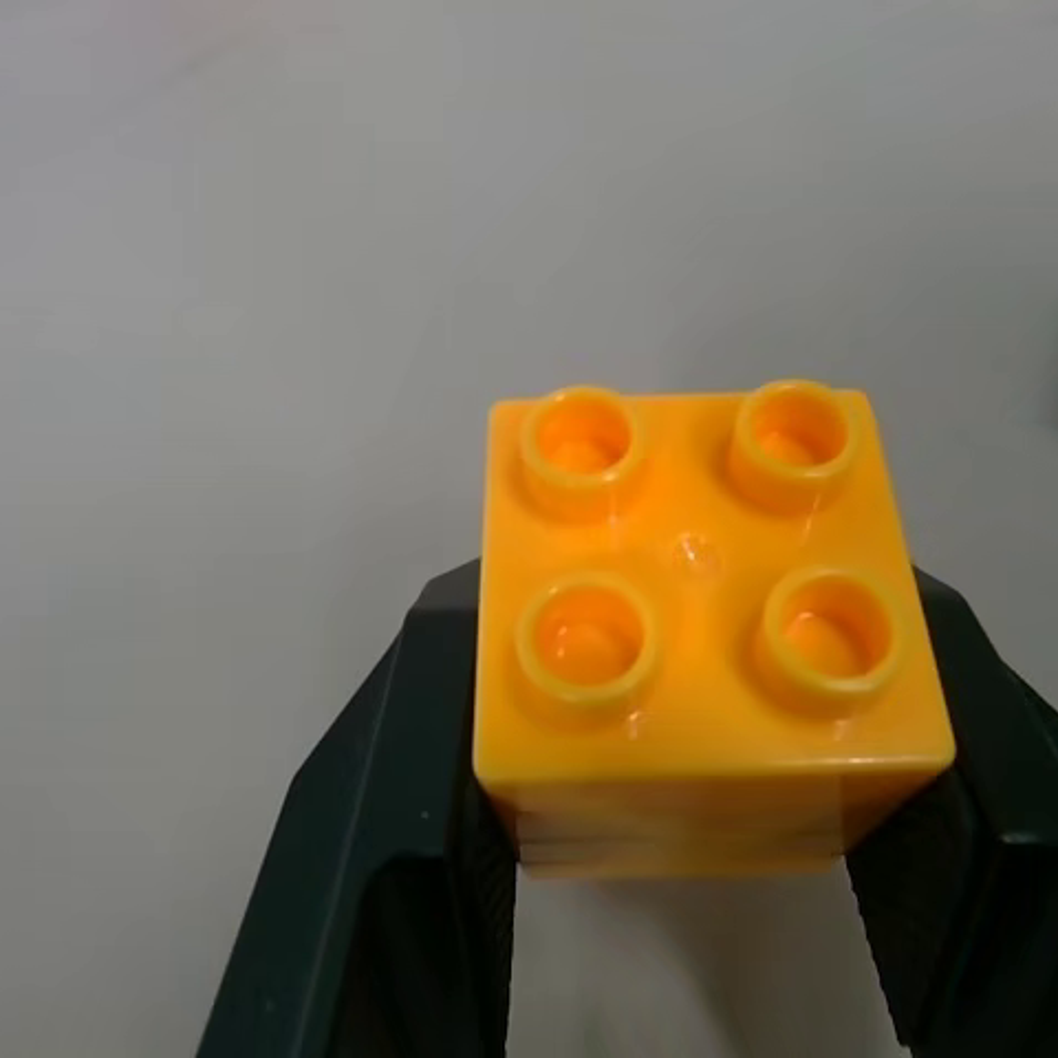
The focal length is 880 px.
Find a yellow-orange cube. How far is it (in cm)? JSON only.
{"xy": [708, 693], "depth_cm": 6.4}
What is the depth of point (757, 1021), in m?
0.082
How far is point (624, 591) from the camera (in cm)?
6.4
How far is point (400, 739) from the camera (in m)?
0.065
